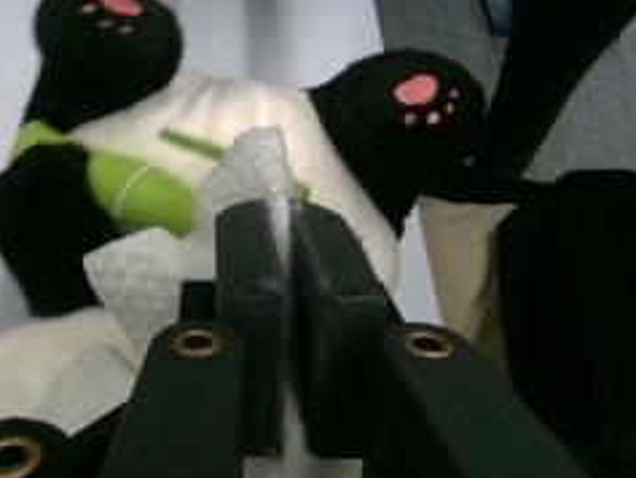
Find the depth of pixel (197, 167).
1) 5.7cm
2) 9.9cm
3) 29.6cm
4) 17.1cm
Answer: 4)
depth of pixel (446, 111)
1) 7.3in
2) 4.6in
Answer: 1)
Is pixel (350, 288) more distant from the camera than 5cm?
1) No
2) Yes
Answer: 2)
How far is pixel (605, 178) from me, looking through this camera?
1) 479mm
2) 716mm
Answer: 1)
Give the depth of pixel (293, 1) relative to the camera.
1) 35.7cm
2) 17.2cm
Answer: 1)
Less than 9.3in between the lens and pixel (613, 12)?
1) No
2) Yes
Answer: 1)
